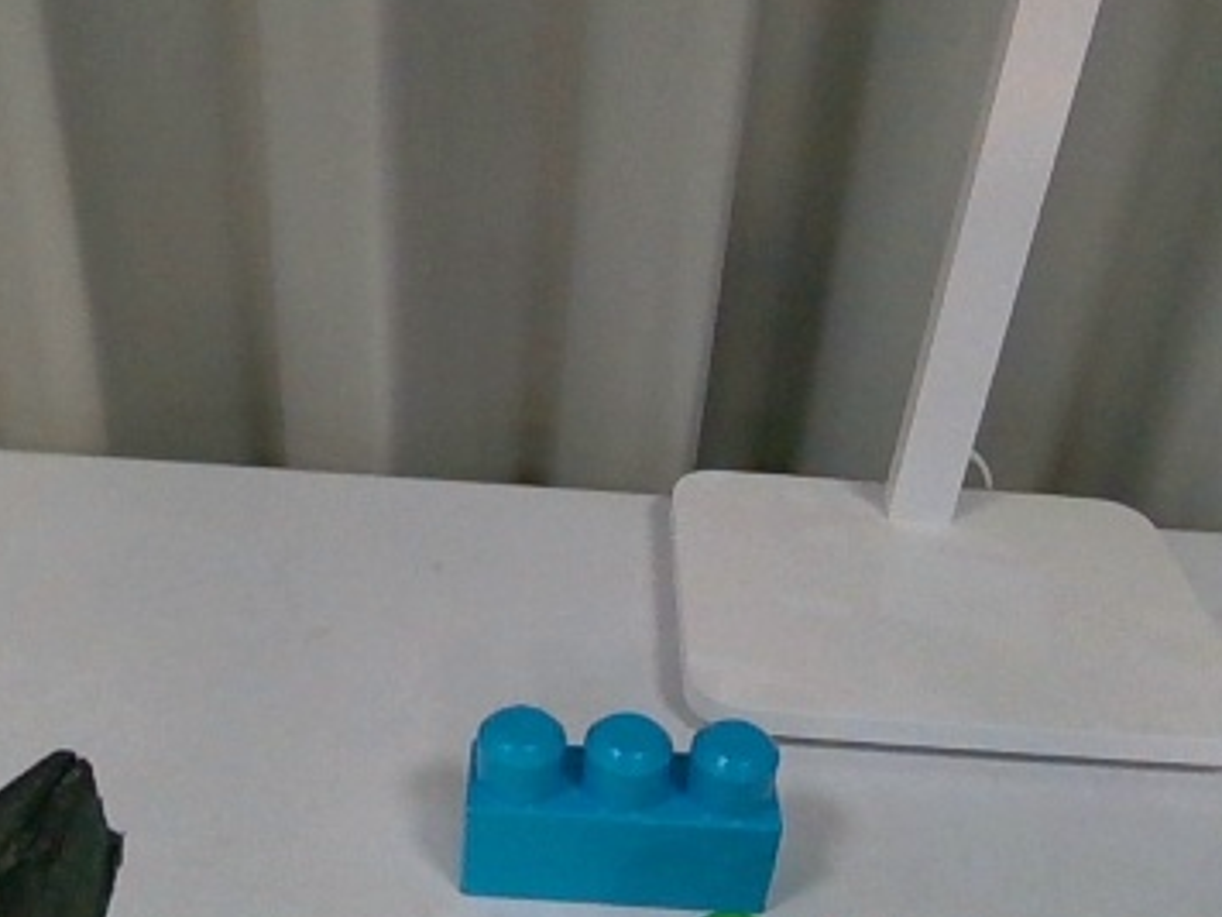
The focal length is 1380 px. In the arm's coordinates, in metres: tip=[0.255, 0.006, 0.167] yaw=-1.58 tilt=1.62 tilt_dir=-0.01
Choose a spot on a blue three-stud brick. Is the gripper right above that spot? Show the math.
Blue three-stud brick: pixel (623, 805)
Where the gripper would land: below the picture
Offset right in the picture ≈ 0.024 m
Offset up in the picture ≈ 0.244 m
Picture right, in the arm's axes = (cos(yaw), sin(yaw)) = (cos(-1.58), sin(-1.58)) = (-0.009, -1.000)
Picture up, in the arm's axes = (-sin(yaw), cos(yaw)) = (1.000, -0.009)
Move = offset right × picture right + offset up × picture up = 0.024 × (-0.009, -1.000) + 0.244 × (1.000, -0.009) = (0.244, -0.026) m
New position = tip + move = (0.255, 0.006) + (0.244, -0.026) = (0.499, -0.020) m
Distance to move = √(0.244² + (-0.026)²) = 0.245 m
Lined up (within 0.02 m)? 0.245 ≥ 0.02, so no
